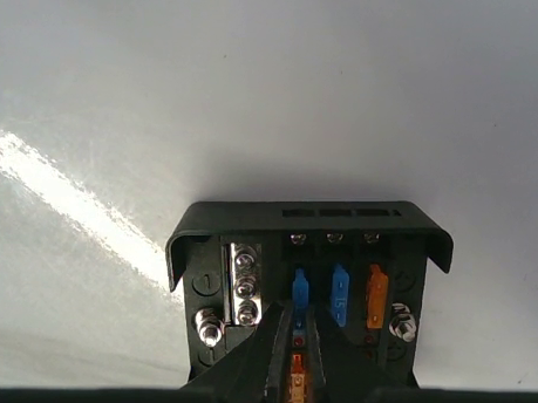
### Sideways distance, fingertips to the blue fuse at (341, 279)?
Right 1.6 centimetres.

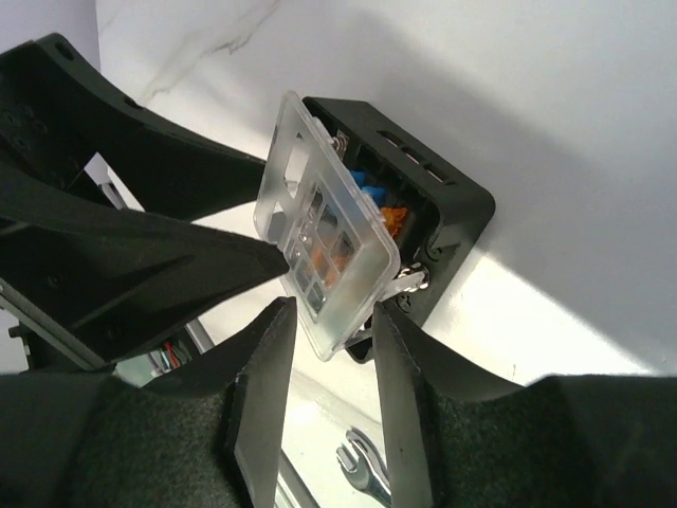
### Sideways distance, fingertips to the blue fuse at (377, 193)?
Right 1.9 centimetres.

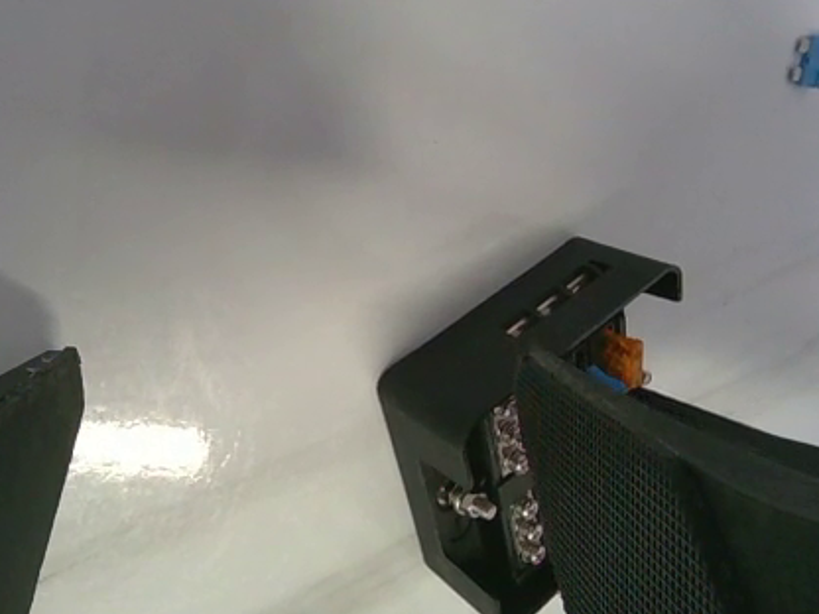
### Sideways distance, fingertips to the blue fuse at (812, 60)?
Right 19.6 centimetres.

